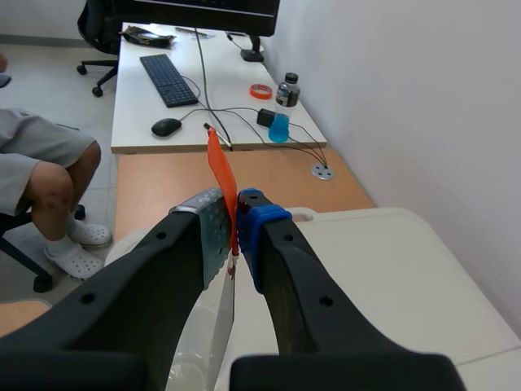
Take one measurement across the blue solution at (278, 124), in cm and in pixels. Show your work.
True size ~ 9.2 cm
Endpoints: (278, 142), (279, 113)
Apparent size = sqrt((279 - 278)**2 + (142 - 113)**2) = 29 px
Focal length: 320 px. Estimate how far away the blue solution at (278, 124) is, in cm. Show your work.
Distance = focal length * true size / apparent size = 320 * 9.2 / 29 = 101.5 cm
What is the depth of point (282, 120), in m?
1.022
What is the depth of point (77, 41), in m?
2.700
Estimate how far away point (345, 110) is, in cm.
102.4
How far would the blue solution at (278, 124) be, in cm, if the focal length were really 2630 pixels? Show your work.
Distance = focal length * true size / apparent size = 2630 * 9.2 / 29 = 834.3 cm
